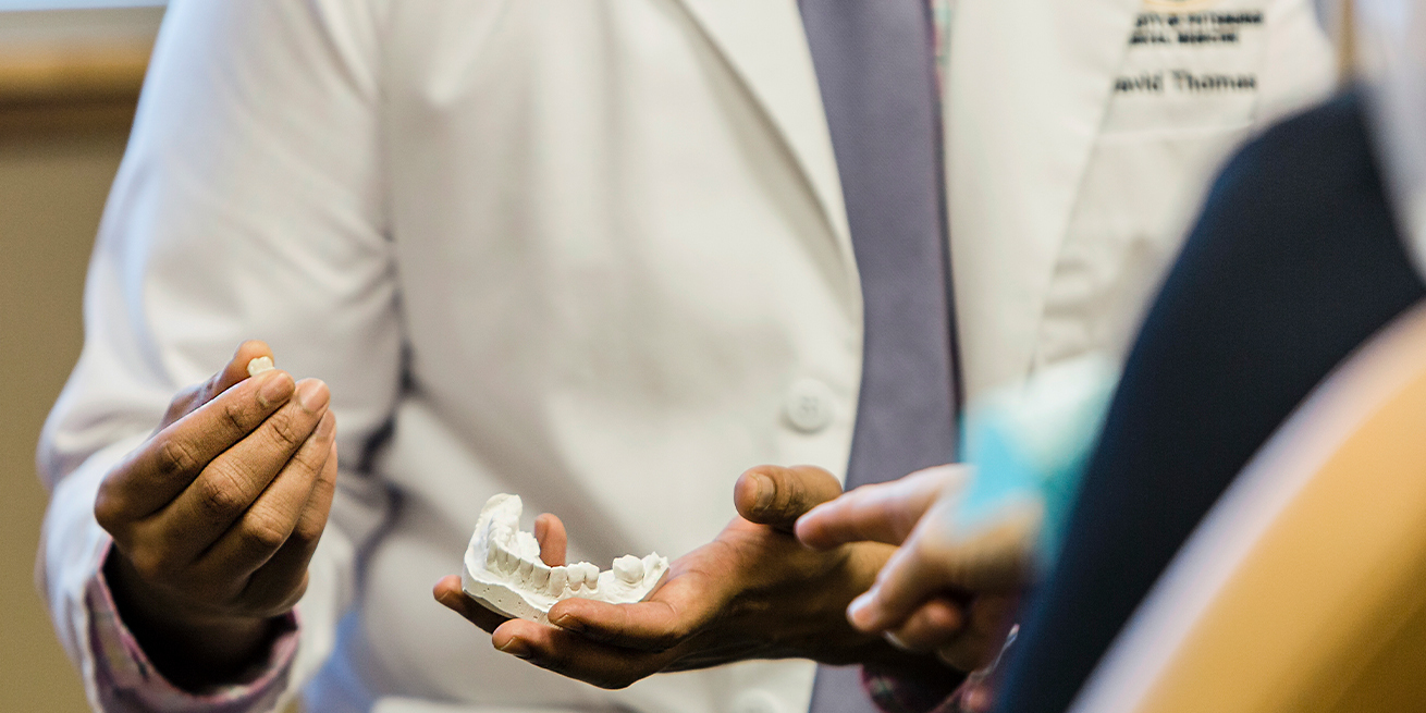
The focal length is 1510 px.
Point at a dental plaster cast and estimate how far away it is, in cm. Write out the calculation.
Location: (539, 582)
Endpoints: (465, 555), (652, 589)
Apparent size = sqrt((652 - 465)**2 + (589 - 555)**2) = 190 px
True size ~ 6.5 cm
Distance = focal length * true size / apparent size = 1510 * 6.5 / 190 = 51.7 cm
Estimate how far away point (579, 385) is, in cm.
75.8
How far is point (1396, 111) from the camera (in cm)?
39.1
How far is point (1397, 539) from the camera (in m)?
0.318
